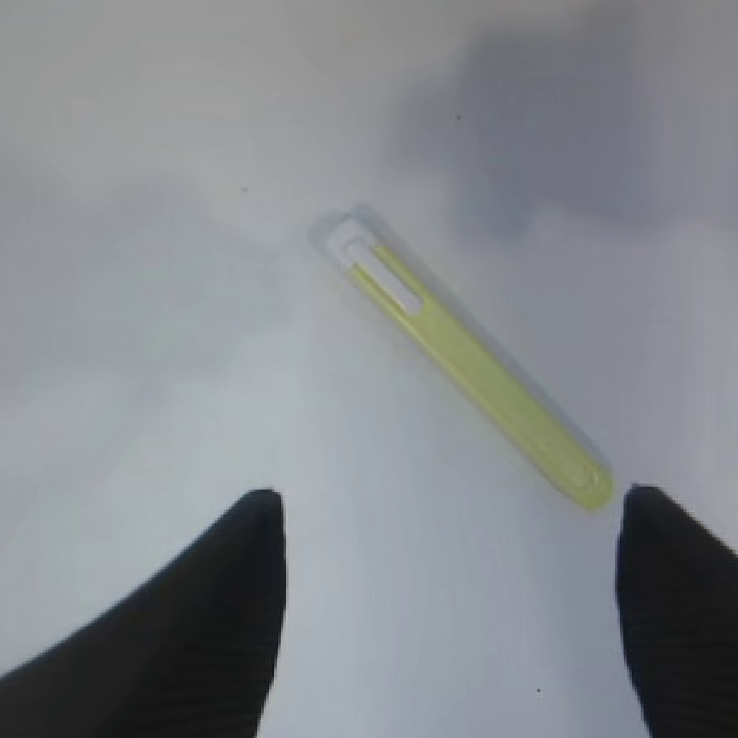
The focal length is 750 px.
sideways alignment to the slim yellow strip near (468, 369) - Right 7 mm
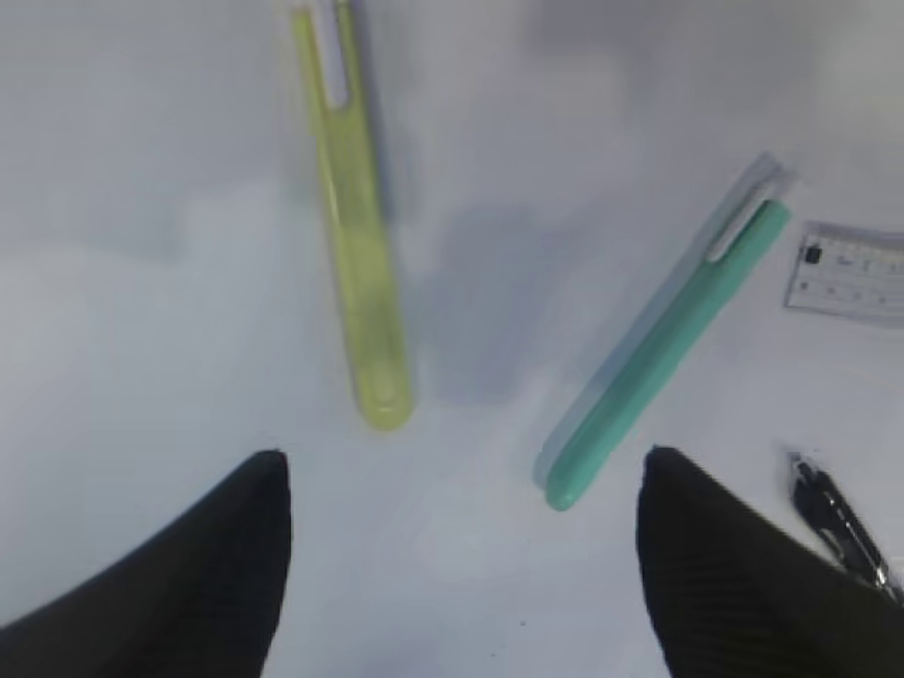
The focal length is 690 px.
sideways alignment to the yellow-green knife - Left 30 mm
